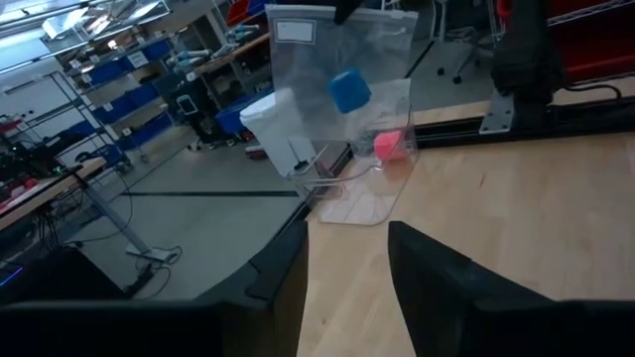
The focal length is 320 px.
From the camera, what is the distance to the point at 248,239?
6.957ft

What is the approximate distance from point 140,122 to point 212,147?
1.70 meters

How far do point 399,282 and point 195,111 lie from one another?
4165 mm

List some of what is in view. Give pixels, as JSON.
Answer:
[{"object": "clear bag", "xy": [342, 69]}]

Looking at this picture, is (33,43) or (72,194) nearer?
(72,194)

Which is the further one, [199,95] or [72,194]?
[199,95]

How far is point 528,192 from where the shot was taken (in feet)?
1.47

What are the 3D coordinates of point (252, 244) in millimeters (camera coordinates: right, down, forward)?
(-430, 404, 2059)

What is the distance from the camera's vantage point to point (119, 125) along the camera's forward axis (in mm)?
4945

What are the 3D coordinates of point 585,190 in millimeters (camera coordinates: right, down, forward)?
(344, 12, 410)

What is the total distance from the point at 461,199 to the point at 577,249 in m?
0.16

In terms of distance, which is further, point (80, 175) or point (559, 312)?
point (80, 175)

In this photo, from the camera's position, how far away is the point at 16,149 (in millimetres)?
2047

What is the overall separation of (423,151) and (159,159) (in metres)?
4.95

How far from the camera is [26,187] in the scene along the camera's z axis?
1993 millimetres

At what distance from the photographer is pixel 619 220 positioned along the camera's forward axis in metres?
0.36

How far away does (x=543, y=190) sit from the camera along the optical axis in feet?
1.44

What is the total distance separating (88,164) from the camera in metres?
1.98
